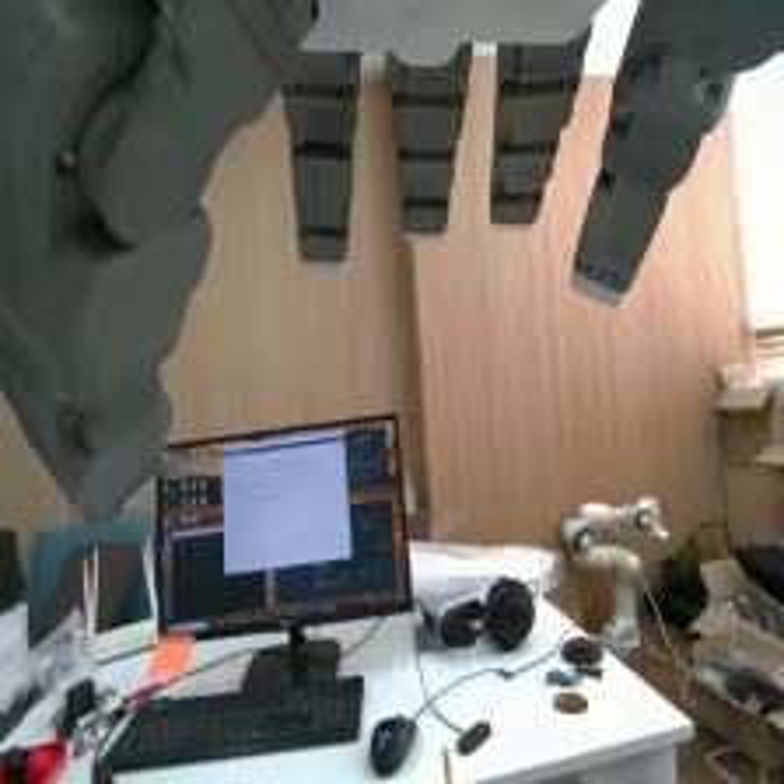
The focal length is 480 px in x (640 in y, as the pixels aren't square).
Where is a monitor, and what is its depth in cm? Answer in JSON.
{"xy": [285, 530], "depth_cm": 101.9}
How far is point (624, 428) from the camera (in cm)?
274.9
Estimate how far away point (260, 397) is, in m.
2.54
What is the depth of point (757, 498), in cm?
266.3
